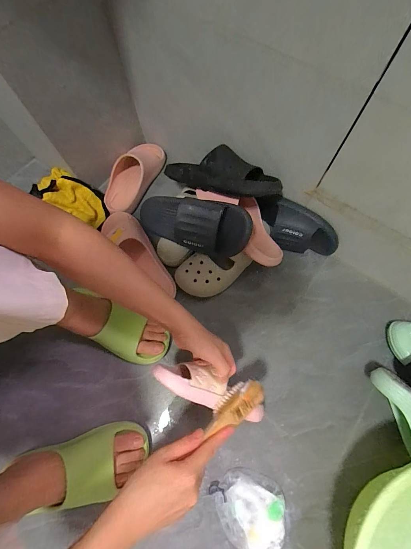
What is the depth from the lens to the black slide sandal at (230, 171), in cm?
53.0
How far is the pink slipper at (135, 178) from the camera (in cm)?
66.9
